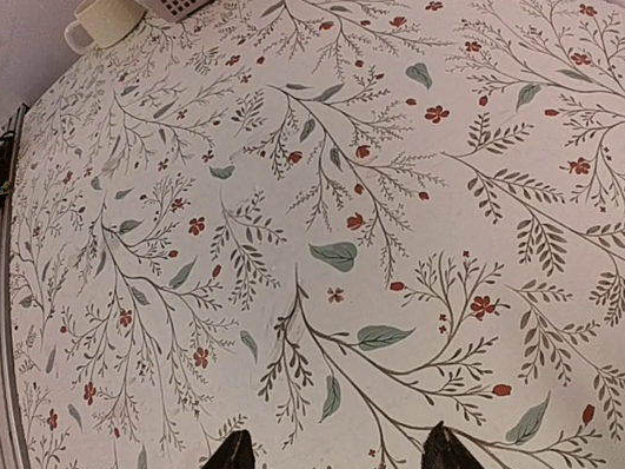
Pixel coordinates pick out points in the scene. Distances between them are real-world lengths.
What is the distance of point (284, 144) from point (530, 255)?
198 mm

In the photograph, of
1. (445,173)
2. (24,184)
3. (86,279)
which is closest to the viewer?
(445,173)

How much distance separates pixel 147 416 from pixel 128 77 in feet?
1.424

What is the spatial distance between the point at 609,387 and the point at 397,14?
0.346 metres

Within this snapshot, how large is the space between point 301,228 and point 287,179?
0.044 m

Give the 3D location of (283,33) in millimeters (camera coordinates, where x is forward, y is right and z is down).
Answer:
(384, -33, -209)

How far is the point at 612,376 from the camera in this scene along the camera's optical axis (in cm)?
15.9

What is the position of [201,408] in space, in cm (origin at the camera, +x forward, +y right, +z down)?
(24.0, -7.4, 11.3)

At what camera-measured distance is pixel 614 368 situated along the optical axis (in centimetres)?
16.0

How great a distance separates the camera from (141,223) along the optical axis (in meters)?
0.337

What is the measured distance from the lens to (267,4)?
0.429 meters

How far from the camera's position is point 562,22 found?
26.5 cm

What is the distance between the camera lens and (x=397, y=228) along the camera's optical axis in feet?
0.801

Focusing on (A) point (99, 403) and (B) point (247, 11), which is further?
(B) point (247, 11)

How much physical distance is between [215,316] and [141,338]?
72mm

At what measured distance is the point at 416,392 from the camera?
0.198 metres

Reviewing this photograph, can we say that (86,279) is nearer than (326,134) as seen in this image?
No

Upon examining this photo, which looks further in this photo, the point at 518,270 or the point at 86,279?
the point at 86,279

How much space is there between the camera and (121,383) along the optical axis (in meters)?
0.273

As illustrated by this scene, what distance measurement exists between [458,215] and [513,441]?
13.5 cm

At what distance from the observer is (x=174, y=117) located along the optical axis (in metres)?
0.388

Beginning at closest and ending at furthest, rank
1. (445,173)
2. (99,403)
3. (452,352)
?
(452,352) < (445,173) < (99,403)

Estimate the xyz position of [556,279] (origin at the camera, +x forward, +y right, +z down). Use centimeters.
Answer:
(19.3, 13.5, 2.5)
